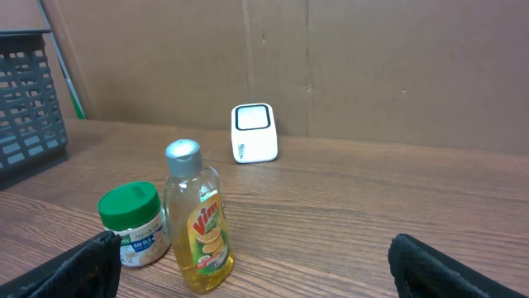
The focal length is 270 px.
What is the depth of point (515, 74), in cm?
45.3
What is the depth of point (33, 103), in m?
0.540
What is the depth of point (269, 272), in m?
0.304
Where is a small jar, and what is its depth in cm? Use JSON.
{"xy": [131, 212], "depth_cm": 29.2}
